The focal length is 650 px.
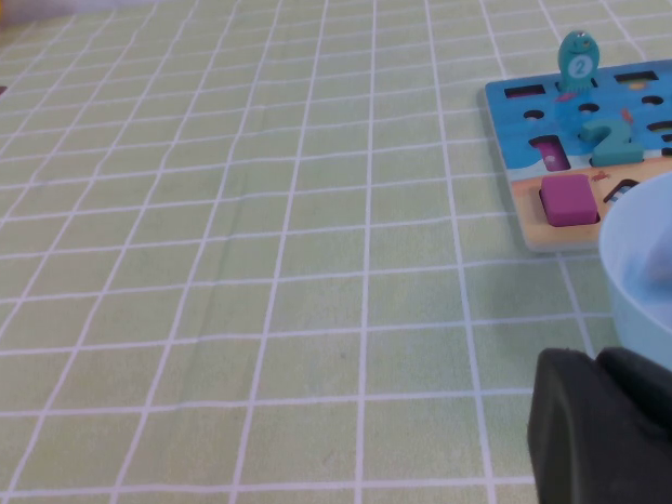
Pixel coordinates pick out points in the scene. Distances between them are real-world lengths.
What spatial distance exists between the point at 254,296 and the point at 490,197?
14.6 cm

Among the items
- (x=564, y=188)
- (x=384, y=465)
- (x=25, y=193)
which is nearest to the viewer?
(x=384, y=465)

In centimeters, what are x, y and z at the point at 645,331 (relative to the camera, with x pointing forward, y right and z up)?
(23.6, 11.0, -2.8)

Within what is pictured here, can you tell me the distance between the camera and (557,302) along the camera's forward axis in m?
0.302

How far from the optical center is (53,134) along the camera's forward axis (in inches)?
19.92

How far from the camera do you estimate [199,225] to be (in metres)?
0.384

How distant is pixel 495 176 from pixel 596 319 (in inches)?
4.89

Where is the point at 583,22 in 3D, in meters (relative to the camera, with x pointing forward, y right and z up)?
(0.519, 0.193, 0.179)

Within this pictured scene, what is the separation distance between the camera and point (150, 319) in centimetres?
32.5

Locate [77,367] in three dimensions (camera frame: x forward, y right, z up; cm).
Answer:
(30.5, -12.0, -5.4)

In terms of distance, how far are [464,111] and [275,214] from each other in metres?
0.159

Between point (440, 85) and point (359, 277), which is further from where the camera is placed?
point (440, 85)

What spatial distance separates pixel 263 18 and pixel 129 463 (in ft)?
1.632

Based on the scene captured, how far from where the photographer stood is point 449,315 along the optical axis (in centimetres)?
30.2

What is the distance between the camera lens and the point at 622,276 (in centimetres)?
28.8

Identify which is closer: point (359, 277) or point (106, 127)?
point (359, 277)

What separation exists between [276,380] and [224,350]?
0.032 meters

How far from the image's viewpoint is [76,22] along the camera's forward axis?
722 millimetres

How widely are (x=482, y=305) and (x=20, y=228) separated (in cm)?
28.1

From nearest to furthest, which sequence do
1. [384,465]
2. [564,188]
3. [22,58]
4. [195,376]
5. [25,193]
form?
[384,465]
[195,376]
[564,188]
[25,193]
[22,58]

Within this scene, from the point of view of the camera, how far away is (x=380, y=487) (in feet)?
0.781

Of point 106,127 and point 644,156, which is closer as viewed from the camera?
point 644,156

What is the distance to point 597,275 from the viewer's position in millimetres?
313
